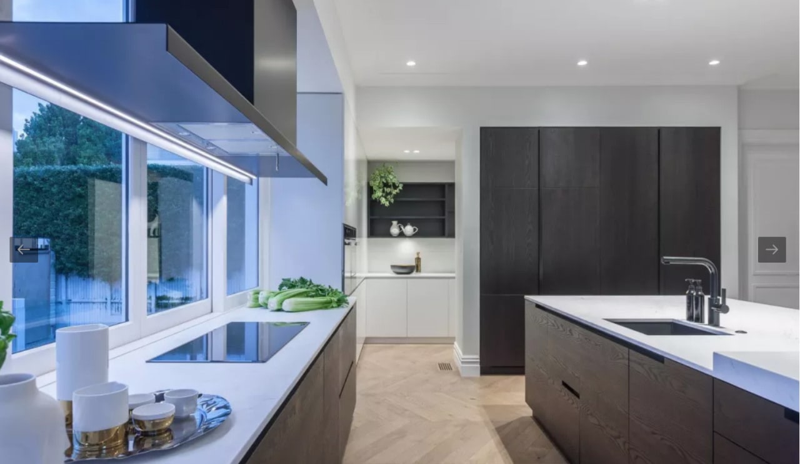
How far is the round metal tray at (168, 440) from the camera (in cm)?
81.9
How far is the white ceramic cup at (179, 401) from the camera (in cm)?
90.4
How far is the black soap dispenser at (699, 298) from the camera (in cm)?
214.6
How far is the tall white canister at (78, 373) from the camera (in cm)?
88.7
